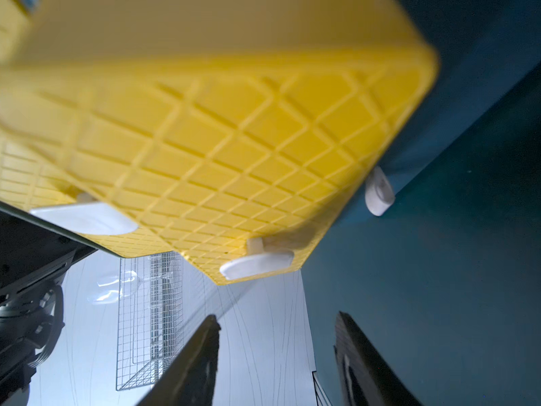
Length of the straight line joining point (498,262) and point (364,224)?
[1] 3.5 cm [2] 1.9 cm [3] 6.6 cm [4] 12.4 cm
4
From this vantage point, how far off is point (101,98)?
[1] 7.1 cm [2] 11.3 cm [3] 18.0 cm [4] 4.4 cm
4
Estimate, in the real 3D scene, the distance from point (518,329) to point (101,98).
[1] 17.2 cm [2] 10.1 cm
1
